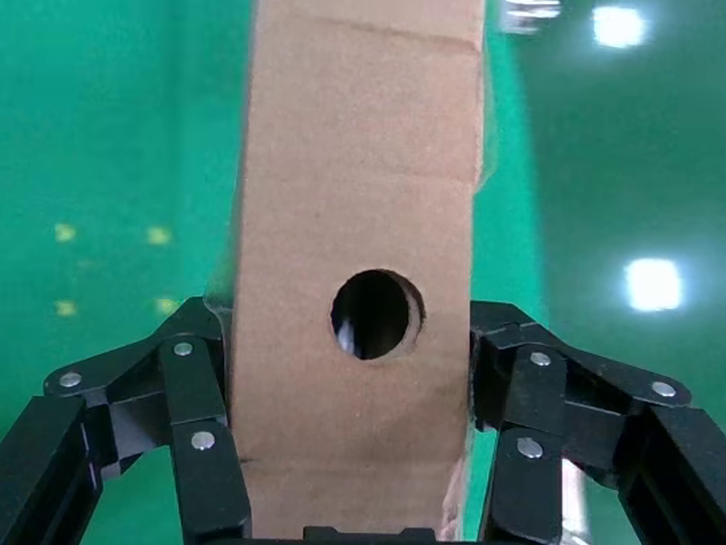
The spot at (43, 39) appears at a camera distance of 45.9cm.
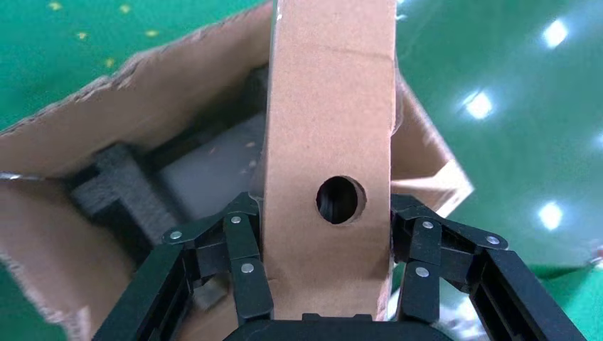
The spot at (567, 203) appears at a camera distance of 69.9cm.
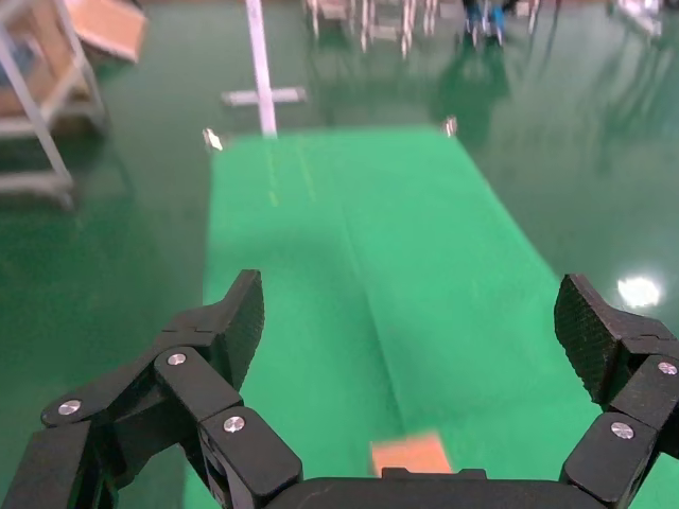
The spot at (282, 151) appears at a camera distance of 113.1cm.
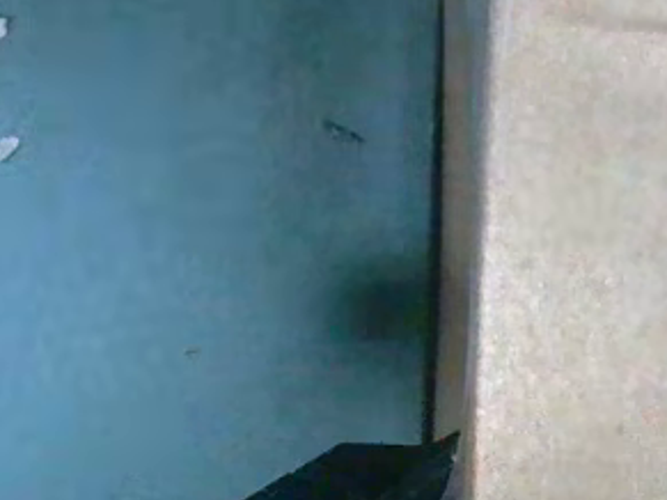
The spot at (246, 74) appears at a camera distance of 22.4cm.
